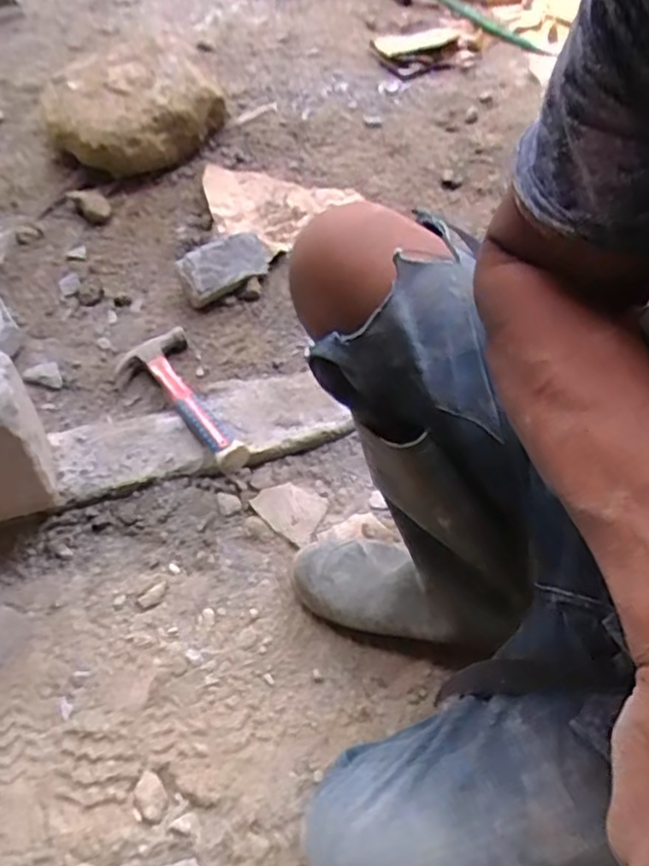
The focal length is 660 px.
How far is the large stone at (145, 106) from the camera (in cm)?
129.3
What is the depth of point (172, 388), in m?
0.895
